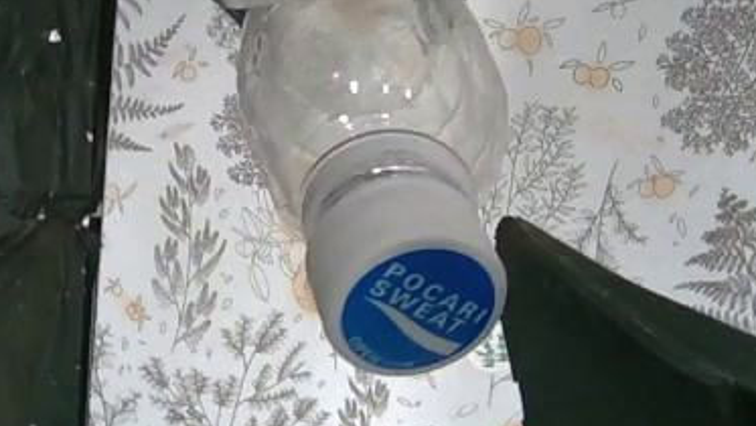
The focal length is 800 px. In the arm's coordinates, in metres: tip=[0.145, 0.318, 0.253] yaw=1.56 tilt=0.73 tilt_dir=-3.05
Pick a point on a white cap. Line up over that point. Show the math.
White cap: pixel (408, 278)
Where the gripper would land: (329, 104)
Offset right in the picture: about 0.023 m
Offset up in the picture: about 0.001 m
Picture right, in the arm's axes = (cos(yaw), sin(yaw)) = (cos(1.56), sin(1.56)) = (0.011, 1.000)
Picture up, in the arm's axes = (-sin(yaw), cos(yaw)) = (-1.000, 0.011)
Move = offset right * picture right + offset up * picture up = 0.023 * (0.011, 1.000) + 0.001 * (-1.000, 0.011) = (-0.001, 0.023) m
Goal = tip + move = (0.145, 0.318) + (-0.001, 0.023) = (0.144, 0.341) m
Length of the move = sqrt((-0.001)^2 + 0.023^2) = 0.023 m
Lined up already (within 0.02 m)? 0.023 >= 0.02, so no
